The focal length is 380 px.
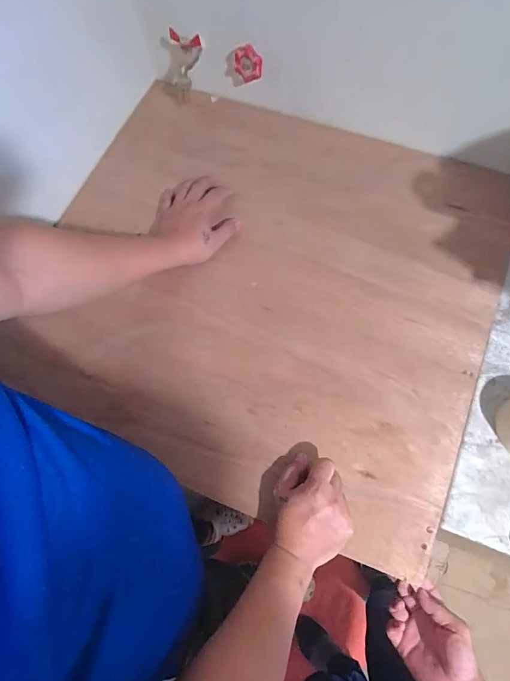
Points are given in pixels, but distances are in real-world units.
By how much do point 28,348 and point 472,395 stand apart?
657 millimetres

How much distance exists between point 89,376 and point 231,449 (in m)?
0.24

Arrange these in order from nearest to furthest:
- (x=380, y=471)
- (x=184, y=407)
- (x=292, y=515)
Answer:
(x=292, y=515) < (x=380, y=471) < (x=184, y=407)

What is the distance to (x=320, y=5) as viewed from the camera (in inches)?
23.49

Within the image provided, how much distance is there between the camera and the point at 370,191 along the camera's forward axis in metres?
0.65

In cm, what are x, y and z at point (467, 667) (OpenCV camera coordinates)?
(25.7, 39.6, 40.1)

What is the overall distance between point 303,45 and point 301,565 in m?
0.77

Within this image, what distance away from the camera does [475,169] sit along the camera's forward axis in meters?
0.67

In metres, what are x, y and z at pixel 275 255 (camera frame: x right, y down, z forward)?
(0.036, -0.135, 0.642)

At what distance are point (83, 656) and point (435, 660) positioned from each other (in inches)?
17.27

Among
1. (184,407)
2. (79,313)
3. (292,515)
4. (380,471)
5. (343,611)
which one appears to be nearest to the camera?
(292,515)

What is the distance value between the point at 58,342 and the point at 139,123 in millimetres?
431

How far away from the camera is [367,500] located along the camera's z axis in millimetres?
478

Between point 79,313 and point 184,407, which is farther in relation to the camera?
point 79,313

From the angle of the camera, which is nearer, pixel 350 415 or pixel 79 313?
pixel 350 415

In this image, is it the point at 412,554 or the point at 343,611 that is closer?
the point at 412,554

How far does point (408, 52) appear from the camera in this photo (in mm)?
624

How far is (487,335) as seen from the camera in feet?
1.83

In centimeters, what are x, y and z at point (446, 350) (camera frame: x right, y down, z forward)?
(28.5, 1.6, 55.0)

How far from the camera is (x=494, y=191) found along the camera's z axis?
2.140 ft

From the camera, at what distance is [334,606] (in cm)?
111.7

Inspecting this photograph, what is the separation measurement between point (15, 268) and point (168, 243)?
0.733ft

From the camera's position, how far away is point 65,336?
0.60 meters
